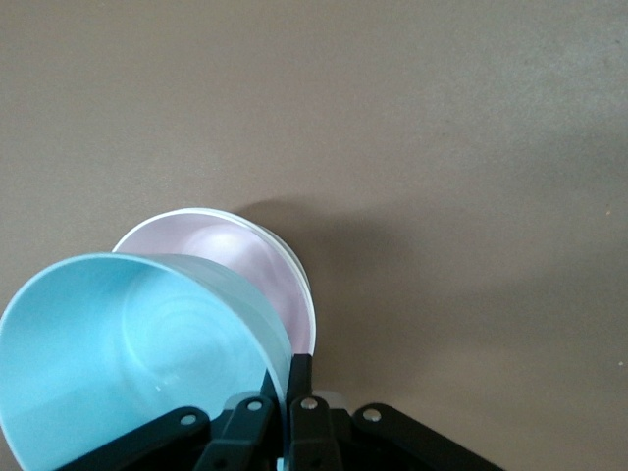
> Say the depth of pixel (235,300). Use metres. Reply in plain English.
It's roughly 0.135 metres from the lens.
> Is pixel (123,127) more distant from the camera than 0.2 metres? Yes or no?
yes
> Of pixel (453,243) and pixel (80,77), is the latter farther from the camera? Yes or no?
yes
> camera to pixel (426,270) distance pls
Use metres. Reply in plain English.
0.212 metres.
> camera to pixel (429,225) distance pls
Use metres. Reply in plain English.
About 0.209 metres from the camera.
